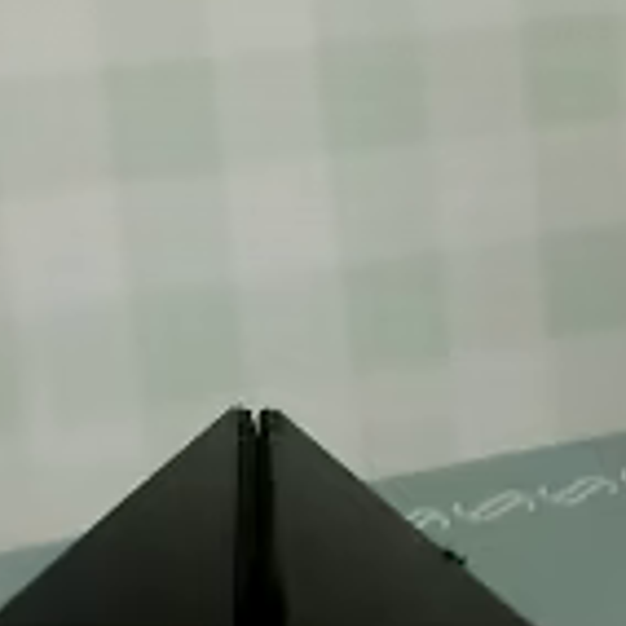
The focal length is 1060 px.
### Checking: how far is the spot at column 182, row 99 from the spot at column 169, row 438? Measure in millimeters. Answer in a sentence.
distance from the spot at column 182, row 99 to the spot at column 169, row 438 is roughly 122 mm

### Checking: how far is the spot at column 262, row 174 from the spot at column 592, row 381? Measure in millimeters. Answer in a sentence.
distance from the spot at column 262, row 174 to the spot at column 592, row 381 is roughly 153 mm

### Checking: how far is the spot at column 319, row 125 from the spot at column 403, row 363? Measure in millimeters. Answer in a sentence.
distance from the spot at column 319, row 125 to the spot at column 403, row 363 is roughly 94 mm

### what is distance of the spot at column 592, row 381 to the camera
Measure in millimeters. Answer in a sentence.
The range from the camera to the spot at column 592, row 381 is 418 mm.

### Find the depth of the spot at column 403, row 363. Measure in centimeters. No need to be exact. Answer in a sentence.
The spot at column 403, row 363 sits 40 cm from the camera.

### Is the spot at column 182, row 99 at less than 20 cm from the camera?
No.

